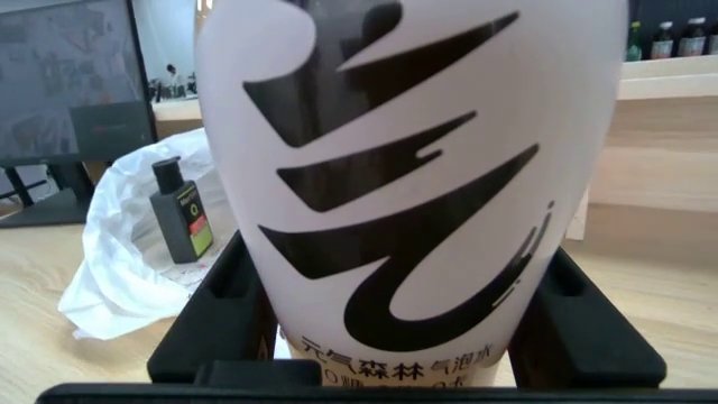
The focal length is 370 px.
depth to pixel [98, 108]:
716 millimeters
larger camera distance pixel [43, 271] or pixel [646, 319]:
Pixel [43, 271]
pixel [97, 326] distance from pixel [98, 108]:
530 millimeters
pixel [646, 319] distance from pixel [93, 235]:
584 millimeters
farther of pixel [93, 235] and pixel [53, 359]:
Pixel [93, 235]
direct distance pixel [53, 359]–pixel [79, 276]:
87 millimeters
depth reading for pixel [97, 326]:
364 millimeters
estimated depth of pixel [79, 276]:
411 millimeters
